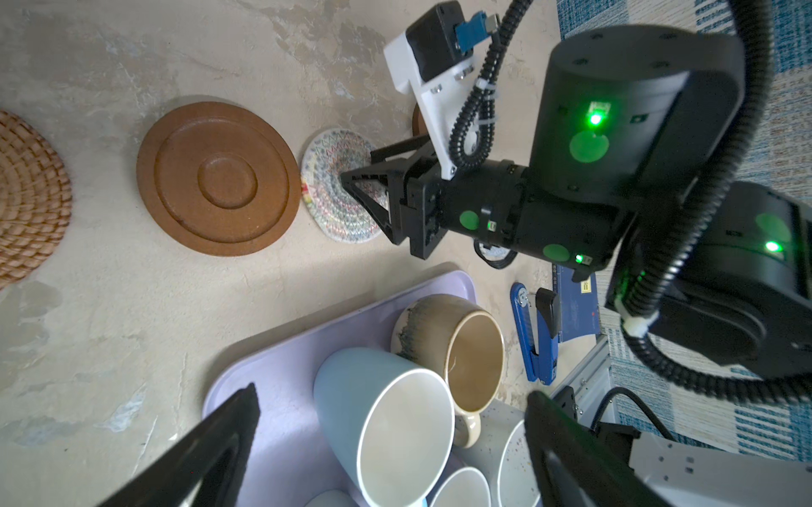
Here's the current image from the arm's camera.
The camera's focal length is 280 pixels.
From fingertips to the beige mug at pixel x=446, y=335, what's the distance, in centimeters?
About 14.9 centimeters straight-line.
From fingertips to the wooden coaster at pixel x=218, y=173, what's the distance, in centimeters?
About 20.2 centimeters straight-line.
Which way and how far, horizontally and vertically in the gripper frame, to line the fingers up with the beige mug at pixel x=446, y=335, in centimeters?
Move 4.5 centimeters right and 8.1 centimeters down.
